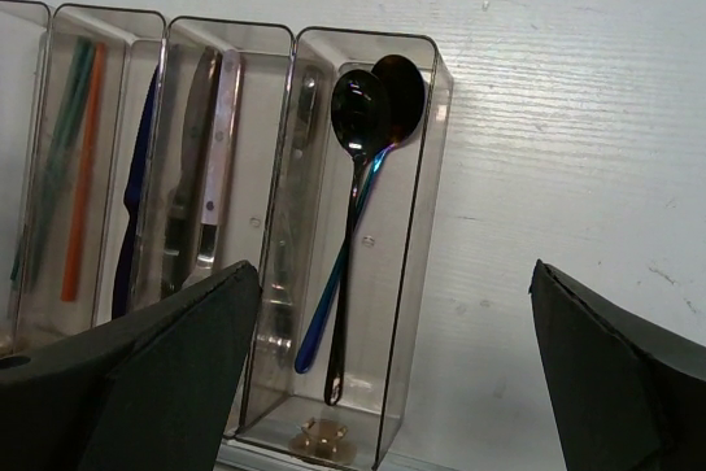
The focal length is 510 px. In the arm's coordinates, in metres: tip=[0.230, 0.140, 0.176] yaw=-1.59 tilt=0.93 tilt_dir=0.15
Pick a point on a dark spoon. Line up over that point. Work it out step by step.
Dark spoon: pixel (361, 125)
Going straight down, the gripper lands at: (465, 250)
Offset right in the image: about -0.057 m
Offset up in the image: about 0.073 m
Image right, in the arm's axes = (cos(yaw), sin(yaw)) = (cos(-1.59), sin(-1.59)) = (-0.019, -1.000)
Image up, in the arm's axes = (-sin(yaw), cos(yaw)) = (1.000, -0.019)
Move = offset right * image right + offset up * image up = -0.057 * (-0.019, -1.000) + 0.073 * (1.000, -0.019) = (0.074, 0.056) m
Goal = tip + move = (0.230, 0.140) + (0.074, 0.056) = (0.304, 0.196) m
Distance to move = sqrt(0.074^2 + 0.056^2) = 0.093 m
Lined up already (within 0.02 m)? 0.093 >= 0.02, so no
